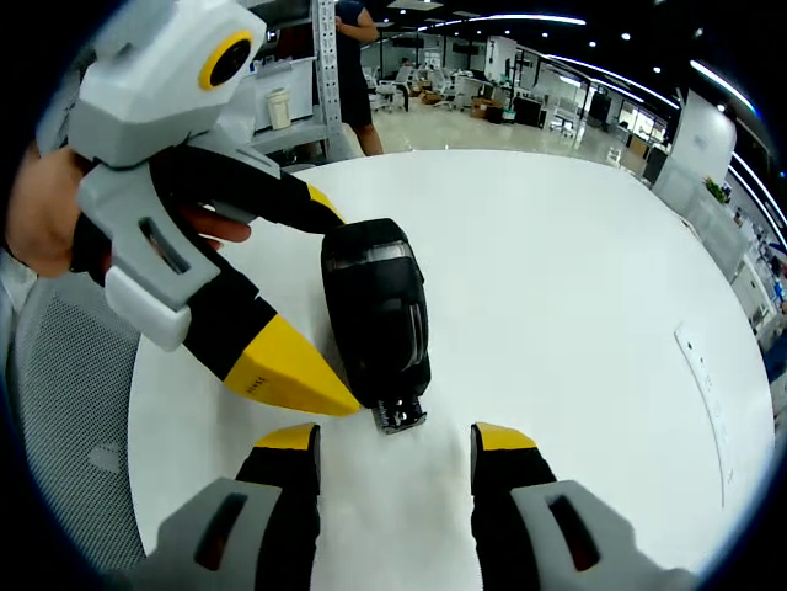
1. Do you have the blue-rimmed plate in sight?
No.
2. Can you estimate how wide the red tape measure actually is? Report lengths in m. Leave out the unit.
Not in frame.
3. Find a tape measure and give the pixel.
(375, 314)
